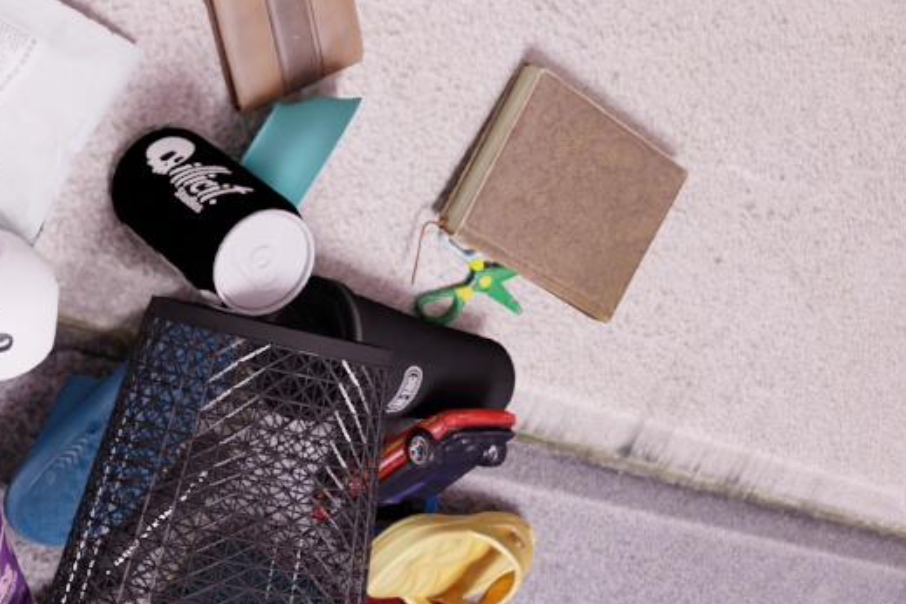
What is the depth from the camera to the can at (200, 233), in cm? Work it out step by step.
Edges: (124, 150), (299, 293)
Actual size across the line of sight ≈ 14.5 cm
Apparent size = √((299 - 124)² + (293 - 150)²) = 226 px
Focal length ≈ 1600 px
Depth = focal length · actual size / apparent size = 1600 · 14.5 / 226 = 102.7 cm
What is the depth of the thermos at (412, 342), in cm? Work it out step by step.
Edges: (265, 317), (507, 407)
Actual size across the line of sight ≈ 19.8 cm
Apparent size = √((507 - 265)² + (407 - 317)²) = 258 px
Depth = focal length · actual size / apparent size = 1600 · 19.8 / 258 = 122.8 cm
